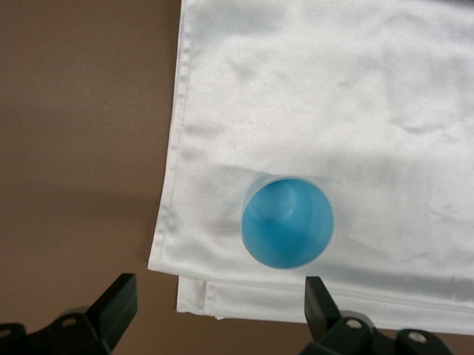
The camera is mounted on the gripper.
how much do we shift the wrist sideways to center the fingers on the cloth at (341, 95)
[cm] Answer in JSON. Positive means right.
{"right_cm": 12}
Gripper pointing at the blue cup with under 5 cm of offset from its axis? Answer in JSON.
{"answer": false}
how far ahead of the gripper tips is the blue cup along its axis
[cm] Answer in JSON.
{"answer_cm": 15}
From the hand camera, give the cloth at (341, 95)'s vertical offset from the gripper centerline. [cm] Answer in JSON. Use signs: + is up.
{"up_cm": 14}
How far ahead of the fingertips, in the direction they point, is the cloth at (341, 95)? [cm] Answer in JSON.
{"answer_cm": 14}
